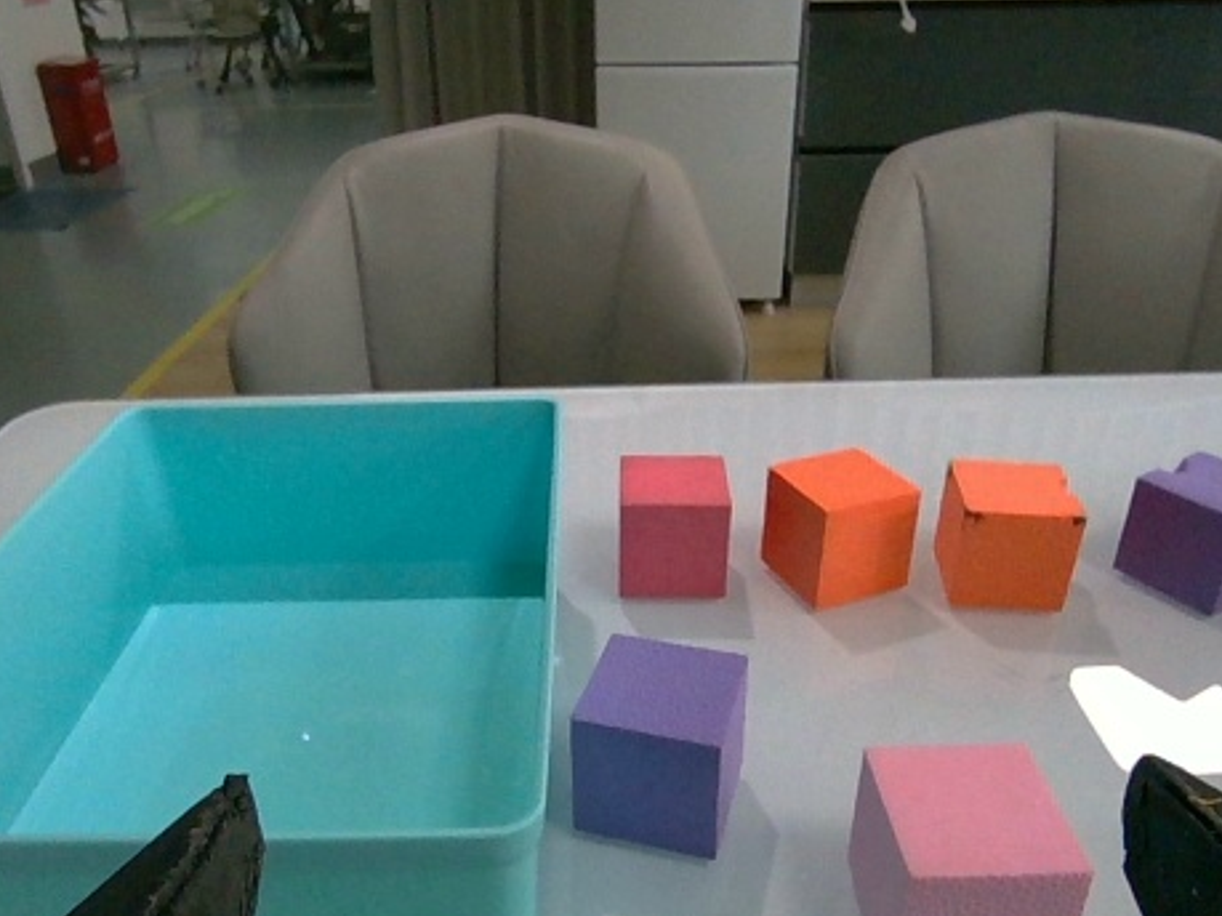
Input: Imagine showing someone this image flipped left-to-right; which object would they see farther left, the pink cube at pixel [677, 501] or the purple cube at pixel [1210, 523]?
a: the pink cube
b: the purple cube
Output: b
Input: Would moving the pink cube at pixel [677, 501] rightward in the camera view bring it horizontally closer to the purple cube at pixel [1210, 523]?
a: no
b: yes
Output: b
